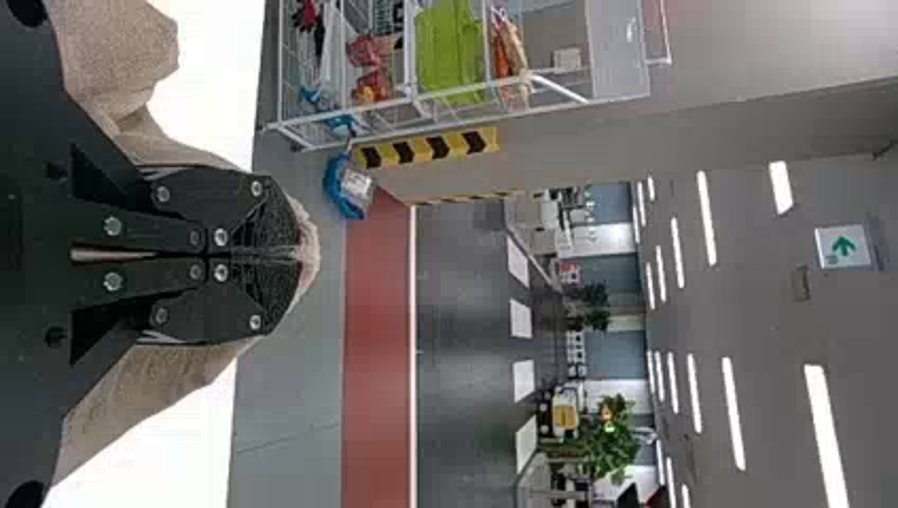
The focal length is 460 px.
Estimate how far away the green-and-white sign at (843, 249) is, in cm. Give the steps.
Actual size ≈ 22.2 cm
Edges: (841, 227), (845, 267)
Size in the image = √((845 − 841)² + (267 − 227)²) = 40 px
Distance = focal length × actual size ÷ size in the image = 460 × 22.2 ÷ 40 = 255.3 cm
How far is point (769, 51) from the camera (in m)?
1.92
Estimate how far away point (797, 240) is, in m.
3.49
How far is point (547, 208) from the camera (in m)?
7.98
